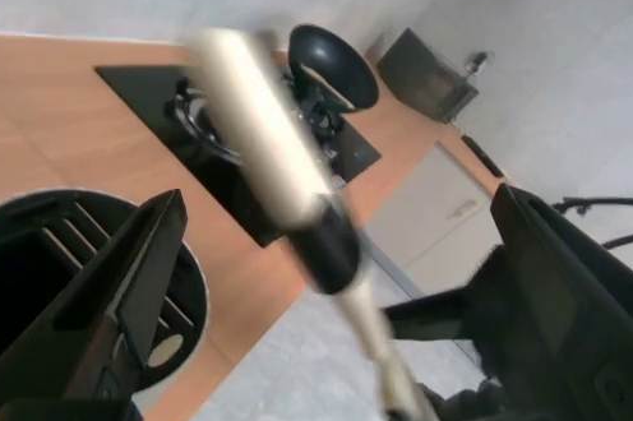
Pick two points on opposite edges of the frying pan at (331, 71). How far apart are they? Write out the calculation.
True size ≈ 25.5 cm
Edge pixels: (288, 50), (377, 95)
Size in the image = √((377 − 288)² + (95 − 50)²) = 100 px
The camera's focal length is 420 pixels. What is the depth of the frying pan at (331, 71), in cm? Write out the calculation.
Distance = focal length × true size ÷ size in the image = 420 × 25.5 ÷ 100 = 107.1 cm
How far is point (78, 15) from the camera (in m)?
0.670
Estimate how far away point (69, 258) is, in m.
0.231
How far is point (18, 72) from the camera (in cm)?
57.6
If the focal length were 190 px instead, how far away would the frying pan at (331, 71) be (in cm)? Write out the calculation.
Distance = focal length × true size ÷ size in the image = 190 × 25.5 ÷ 100 = 48.5 cm
